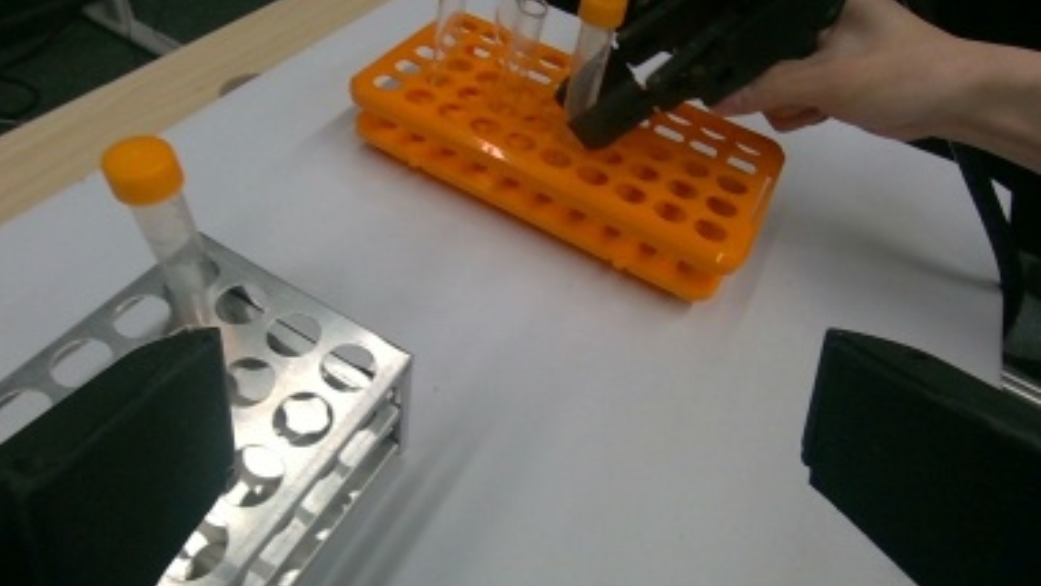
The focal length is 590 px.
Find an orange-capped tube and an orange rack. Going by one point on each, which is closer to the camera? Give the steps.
Orange-capped tube: at (140, 159), depth ~ 17.4 cm
Orange rack: at (652, 203), depth ~ 31.0 cm
Compare the depths: 17.4 < 31.0
Answer: orange-capped tube
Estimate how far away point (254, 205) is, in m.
0.343
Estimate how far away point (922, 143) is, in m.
0.465
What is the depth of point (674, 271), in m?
0.319
